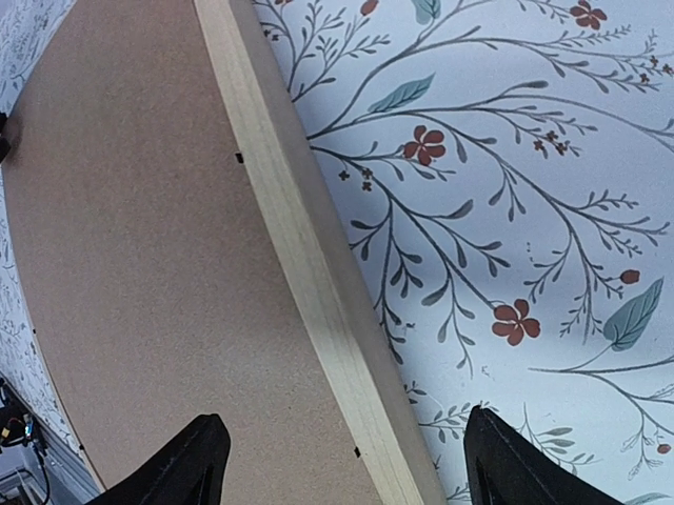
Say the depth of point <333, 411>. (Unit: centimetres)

About 14.3 centimetres

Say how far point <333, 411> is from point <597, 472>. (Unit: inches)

About 5.0 inches

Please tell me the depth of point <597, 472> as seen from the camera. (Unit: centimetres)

About 11.1 centimetres

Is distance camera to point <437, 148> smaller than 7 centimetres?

No

